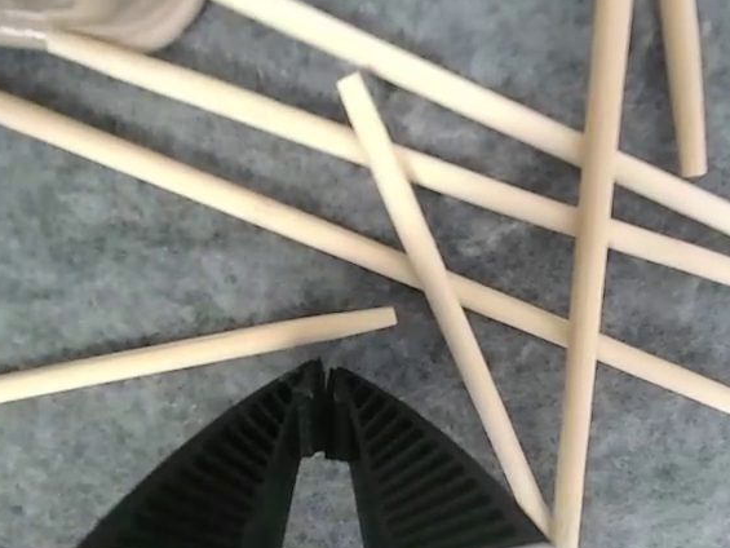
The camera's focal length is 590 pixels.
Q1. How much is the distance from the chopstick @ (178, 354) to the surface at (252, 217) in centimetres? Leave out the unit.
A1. 3.1

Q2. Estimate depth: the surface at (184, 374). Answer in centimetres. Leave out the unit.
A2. 11.9

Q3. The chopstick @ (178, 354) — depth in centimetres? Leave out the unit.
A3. 11.4

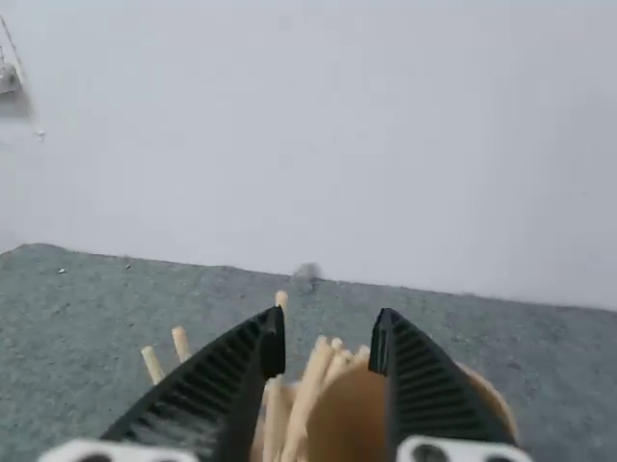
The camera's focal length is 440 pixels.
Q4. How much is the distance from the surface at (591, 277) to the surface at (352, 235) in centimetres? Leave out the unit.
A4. 22.7

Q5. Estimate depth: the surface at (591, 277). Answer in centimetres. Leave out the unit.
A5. 40.7

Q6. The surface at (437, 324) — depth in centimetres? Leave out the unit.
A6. 41.8

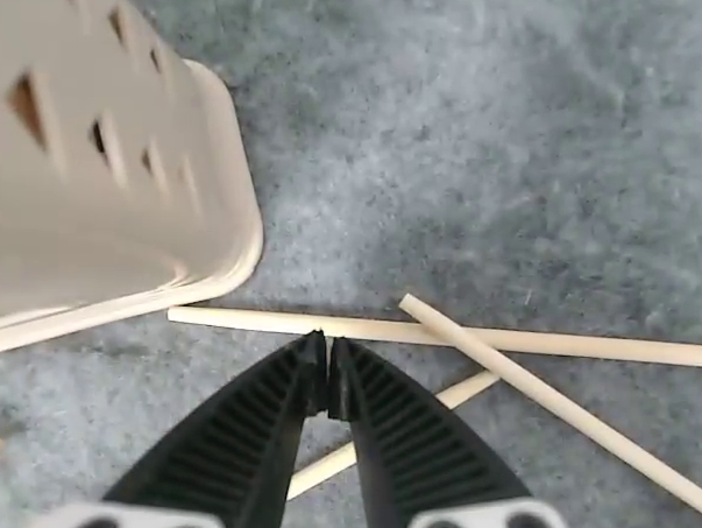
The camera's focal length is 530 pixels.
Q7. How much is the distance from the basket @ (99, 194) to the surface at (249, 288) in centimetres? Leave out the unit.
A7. 8.0

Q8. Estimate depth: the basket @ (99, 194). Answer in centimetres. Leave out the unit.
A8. 8.4

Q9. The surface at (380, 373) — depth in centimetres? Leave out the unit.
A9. 11.3

